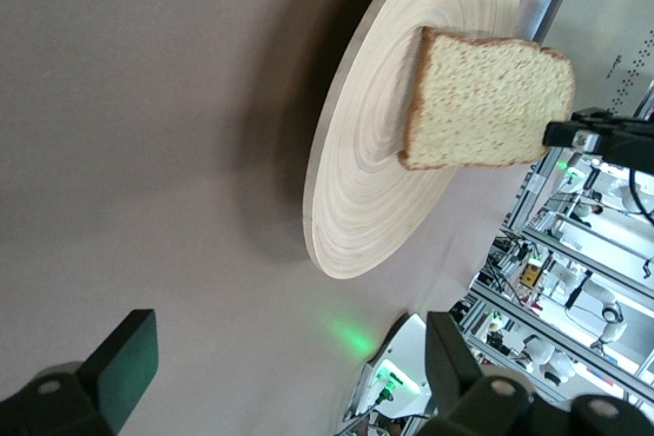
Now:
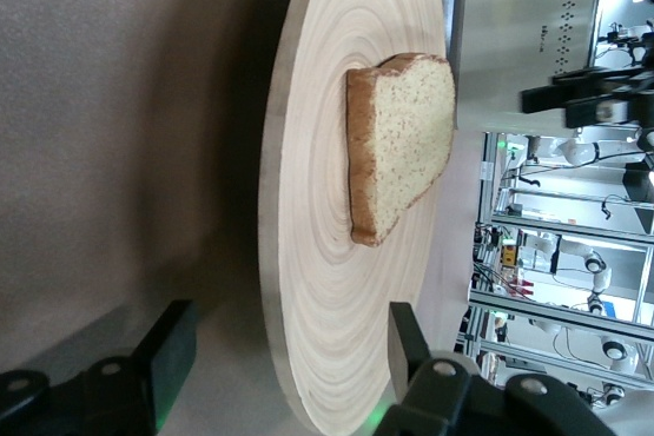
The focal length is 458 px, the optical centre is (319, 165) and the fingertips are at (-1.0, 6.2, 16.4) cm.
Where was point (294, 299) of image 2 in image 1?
[327, 169]
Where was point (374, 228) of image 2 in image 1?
[408, 152]
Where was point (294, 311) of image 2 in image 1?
[324, 177]
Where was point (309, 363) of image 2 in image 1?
[323, 216]
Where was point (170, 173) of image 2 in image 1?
[282, 56]
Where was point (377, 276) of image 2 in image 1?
[390, 197]
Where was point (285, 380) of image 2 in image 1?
[306, 205]
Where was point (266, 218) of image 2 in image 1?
[331, 97]
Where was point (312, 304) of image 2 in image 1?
[337, 183]
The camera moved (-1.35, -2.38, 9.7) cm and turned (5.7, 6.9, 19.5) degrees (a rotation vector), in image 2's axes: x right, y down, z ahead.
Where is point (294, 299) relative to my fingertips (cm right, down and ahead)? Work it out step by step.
In image 1: (327, 169)
Lens distortion: small
With the camera's turn undone = (327, 169) rotated by (-5.7, -6.9, -19.5) degrees = (281, 220)
Shift in y = 220 - 299 = -79 px
Pixels from centre = 220 - 165 = 55 px
Depth = (focal length · move down - pixels from centre · move ahead) / shift = (458 · (-2.38) - 55 · 9.7) / (-79) = (-1090.04 - 533.5) / (-79) = -1623.54 / (-79) = 20.6 cm
Right of the camera = (x - centre x) · depth / focal length = (294 - 319) · 20.6 / 458 = -1.1 cm
Down from the camera = (y - centre y) · depth / focal length = (299 - 165) · 20.6 / 458 = 6.0 cm
Offset = (right, down, depth) - fingertips = (-1.1, 6.0, 20.6) - (-1.0, 6.2, 16.4) = (-0.1, -0.2, 4.2) cm
Between the fingers? no
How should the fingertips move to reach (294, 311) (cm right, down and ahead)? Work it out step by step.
In image 1: (324, 177)
Lens distortion: small
With the camera's turn undone = (324, 177) rotated by (-5.7, -6.9, -19.5) degrees = (281, 229)
Shift in y = 229 - 311 = -82 px
Pixels from centre = 229 - 165 = 64 px
Depth = (focal length · move down - pixels from centre · move ahead) / shift = (458 · (-2.38) - 64 · 9.7) / (-82) = (-1090.04 - 620.8) / (-82) = -1710.84 / (-82) = 20.9 cm
Right of the camera = (x - centre x) · depth / focal length = (294 - 319) · 20.9 / 458 = -1.1 cm
Down from the camera = (y - centre y) · depth / focal length = (311 - 165) · 20.9 / 458 = 6.7 cm
Offset = (right, down, depth) - fingertips = (-1.1, 6.7, 20.9) - (-1.0, 6.2, 16.4) = (-0.1, 0.5, 4.5) cm
Between the fingers? no
